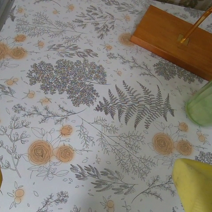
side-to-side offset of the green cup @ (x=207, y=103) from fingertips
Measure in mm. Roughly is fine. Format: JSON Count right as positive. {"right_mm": 201}
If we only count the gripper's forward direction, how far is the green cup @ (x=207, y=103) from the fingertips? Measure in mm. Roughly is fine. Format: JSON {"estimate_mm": 183}
